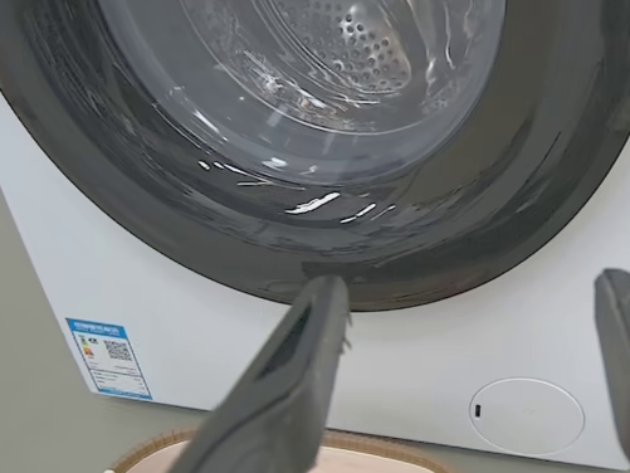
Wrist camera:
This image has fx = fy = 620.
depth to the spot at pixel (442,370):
24.2 in
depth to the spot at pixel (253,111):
21.8 in
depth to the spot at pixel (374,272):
20.7 in
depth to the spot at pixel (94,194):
23.3 in
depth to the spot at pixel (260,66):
21.3 in
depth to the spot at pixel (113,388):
31.3 in
